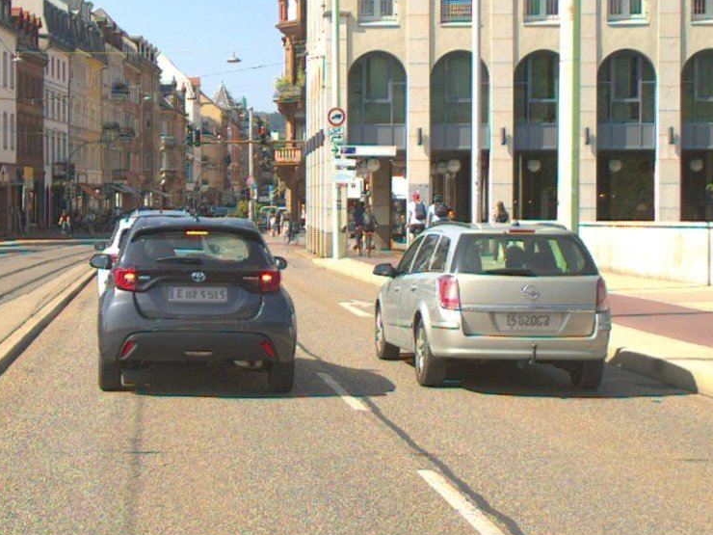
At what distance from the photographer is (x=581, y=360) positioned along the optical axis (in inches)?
532

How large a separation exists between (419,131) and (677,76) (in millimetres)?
8975

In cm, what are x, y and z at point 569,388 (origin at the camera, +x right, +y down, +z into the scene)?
(192, 105, 1449)

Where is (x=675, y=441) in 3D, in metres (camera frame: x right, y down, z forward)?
(2.22, 1.16, 11.28)

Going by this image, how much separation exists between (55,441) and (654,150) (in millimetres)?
46602

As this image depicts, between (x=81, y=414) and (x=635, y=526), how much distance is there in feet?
17.3

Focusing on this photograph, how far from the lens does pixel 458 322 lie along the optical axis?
44.7 feet

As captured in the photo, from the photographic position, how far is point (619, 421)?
12.2 meters

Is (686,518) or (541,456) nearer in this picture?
(686,518)

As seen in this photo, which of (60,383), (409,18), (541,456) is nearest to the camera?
(541,456)

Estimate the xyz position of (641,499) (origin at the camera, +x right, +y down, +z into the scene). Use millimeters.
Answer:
(1562, 1218, 8891)

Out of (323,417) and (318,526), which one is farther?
(323,417)

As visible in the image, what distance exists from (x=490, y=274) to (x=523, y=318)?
0.45 metres

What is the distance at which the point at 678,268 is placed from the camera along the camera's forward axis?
30.8 m

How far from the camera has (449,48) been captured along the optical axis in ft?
178

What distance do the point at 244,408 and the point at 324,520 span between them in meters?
4.74

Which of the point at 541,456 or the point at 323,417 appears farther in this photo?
the point at 323,417

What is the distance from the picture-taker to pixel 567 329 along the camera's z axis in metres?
13.5

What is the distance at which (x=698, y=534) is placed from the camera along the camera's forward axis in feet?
25.9

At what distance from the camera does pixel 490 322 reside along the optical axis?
13.6 metres

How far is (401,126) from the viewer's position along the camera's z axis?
2143 inches

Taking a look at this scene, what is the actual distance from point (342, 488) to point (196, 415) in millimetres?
3338

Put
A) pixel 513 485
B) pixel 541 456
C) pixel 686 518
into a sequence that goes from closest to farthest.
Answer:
pixel 686 518
pixel 513 485
pixel 541 456
